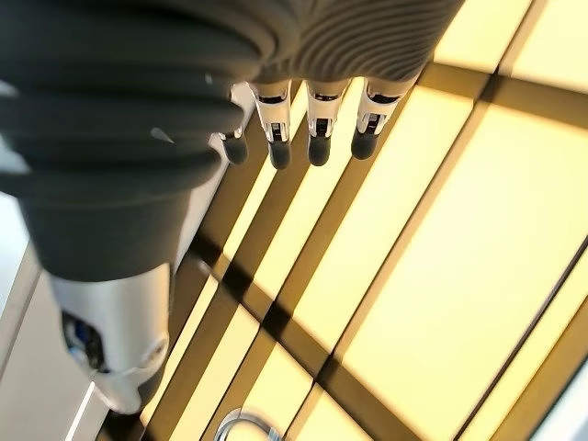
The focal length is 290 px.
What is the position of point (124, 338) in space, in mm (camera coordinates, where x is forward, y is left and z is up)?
(70, 37, -25)

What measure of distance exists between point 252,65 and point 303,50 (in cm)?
2.4

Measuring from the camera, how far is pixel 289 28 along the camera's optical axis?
6.2 centimetres

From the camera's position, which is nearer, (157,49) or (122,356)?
(157,49)

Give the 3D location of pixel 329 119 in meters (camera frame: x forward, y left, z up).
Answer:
(0.159, -0.027, 0.063)

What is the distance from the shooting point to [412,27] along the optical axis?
0.251 ft

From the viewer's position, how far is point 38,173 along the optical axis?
0.05 m

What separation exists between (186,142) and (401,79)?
0.08 meters

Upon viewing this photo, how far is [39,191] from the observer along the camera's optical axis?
0.05 m

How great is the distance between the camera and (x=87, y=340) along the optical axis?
6.8 cm

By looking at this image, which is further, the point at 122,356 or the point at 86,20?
the point at 122,356

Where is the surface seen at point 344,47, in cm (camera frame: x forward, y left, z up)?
(7.9, -1.8, 5.1)

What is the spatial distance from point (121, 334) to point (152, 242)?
0.080 ft

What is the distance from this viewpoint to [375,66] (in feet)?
0.29

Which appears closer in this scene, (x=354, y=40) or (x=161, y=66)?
(x=161, y=66)

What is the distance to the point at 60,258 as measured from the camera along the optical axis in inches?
2.38

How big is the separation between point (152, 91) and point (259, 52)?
0.03 m

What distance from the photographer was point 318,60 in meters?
0.08

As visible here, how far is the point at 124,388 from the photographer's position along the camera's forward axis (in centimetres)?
7.5

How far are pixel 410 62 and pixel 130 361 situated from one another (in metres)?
0.12
